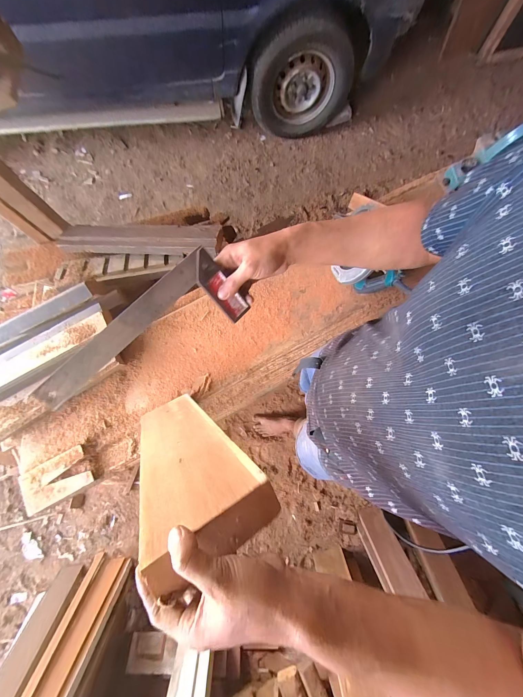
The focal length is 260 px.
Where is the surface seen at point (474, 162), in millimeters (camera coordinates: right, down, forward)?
(639, -555, 808)

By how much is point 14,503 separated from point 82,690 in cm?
83.2

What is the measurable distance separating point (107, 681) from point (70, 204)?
258.1 centimetres

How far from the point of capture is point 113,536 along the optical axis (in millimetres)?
1279

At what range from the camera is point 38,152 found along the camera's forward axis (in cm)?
186.8

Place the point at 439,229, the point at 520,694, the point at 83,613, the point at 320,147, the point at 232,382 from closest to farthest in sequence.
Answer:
the point at 520,694
the point at 439,229
the point at 232,382
the point at 83,613
the point at 320,147

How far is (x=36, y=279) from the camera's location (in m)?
0.928

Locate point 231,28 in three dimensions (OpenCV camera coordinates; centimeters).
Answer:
(-13.3, -138.9, 117.9)

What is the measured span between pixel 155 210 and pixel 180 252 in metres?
1.260

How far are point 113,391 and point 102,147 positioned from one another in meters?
1.981

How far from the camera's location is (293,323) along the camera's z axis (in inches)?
32.96

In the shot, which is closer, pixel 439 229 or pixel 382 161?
pixel 439 229

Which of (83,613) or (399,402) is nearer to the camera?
(399,402)

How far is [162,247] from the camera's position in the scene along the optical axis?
87.5cm

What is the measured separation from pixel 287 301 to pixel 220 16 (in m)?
1.305

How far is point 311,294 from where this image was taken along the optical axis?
86.1cm

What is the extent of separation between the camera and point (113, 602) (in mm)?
1147

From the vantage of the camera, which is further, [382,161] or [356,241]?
[382,161]

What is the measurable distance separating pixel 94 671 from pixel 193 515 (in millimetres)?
1526

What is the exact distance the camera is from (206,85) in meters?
1.449

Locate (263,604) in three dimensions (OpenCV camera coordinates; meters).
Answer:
(0.002, 0.208, 0.210)

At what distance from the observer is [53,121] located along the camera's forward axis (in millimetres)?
1586

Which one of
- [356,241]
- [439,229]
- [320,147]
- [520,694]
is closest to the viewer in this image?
[520,694]
